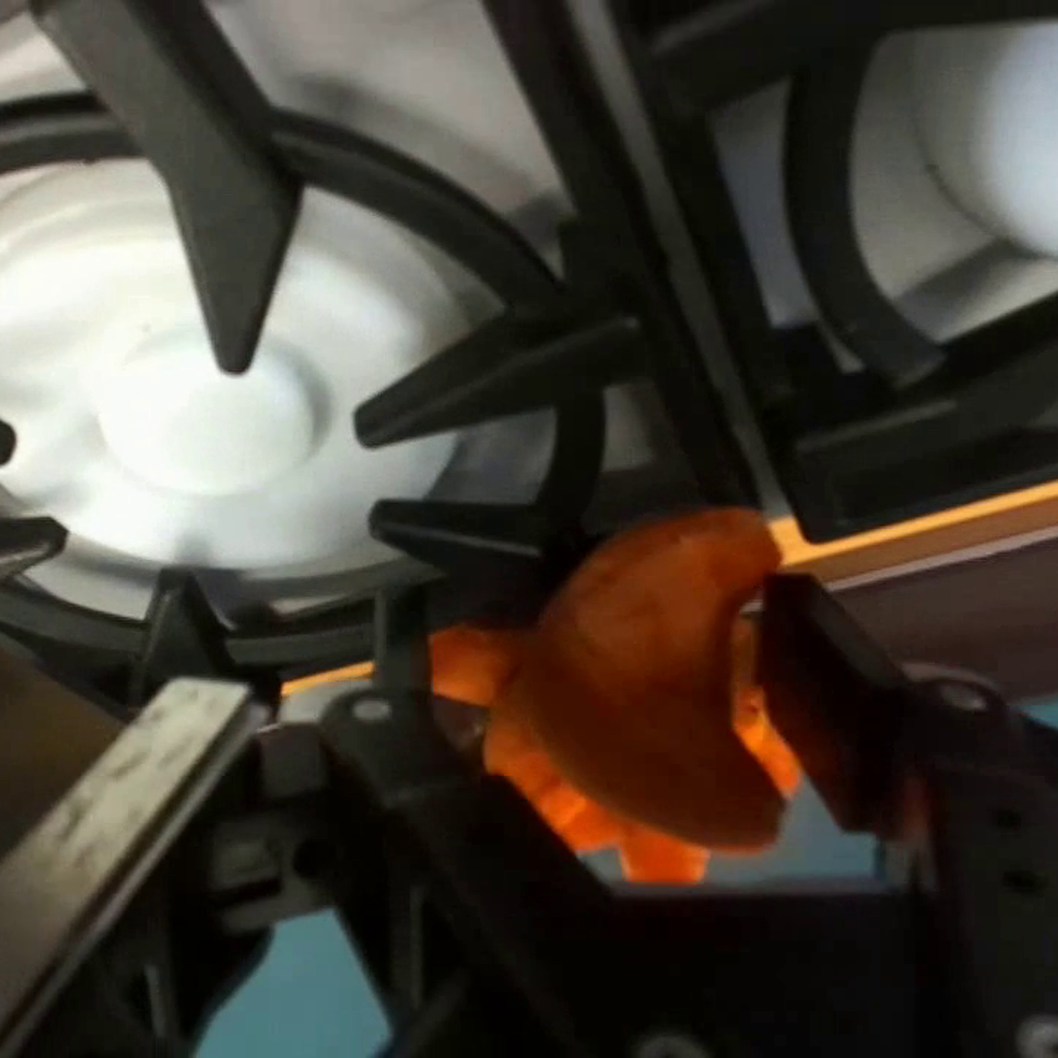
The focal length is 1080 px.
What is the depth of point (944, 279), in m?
0.14
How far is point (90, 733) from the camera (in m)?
0.26
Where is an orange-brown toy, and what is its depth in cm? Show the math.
Position in the image: (632, 739)
Edges: (578, 569), (729, 849)
Apparent size = √((729 - 578)² + (849 - 569)²) = 318 px
Real size ≈ 4.5 cm
Distance = focal length × real size / apparent size = 1080 × 4.5 / 318 = 15.3 cm
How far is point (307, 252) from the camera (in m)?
0.13
